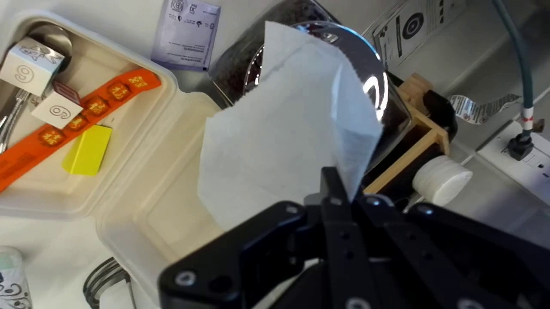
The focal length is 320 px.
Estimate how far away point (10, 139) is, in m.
0.312
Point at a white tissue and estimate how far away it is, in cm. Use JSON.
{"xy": [329, 135], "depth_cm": 15.5}
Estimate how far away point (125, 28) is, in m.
0.305
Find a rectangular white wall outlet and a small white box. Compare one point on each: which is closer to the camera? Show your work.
Rectangular white wall outlet: at (527, 171), depth ≈ 44.0 cm
Small white box: at (31, 65), depth ≈ 24.8 cm
Depths: 24.8 < 44.0
Closer to the camera: small white box
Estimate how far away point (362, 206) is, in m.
0.124
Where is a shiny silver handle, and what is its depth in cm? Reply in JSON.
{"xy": [12, 110], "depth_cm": 29.5}
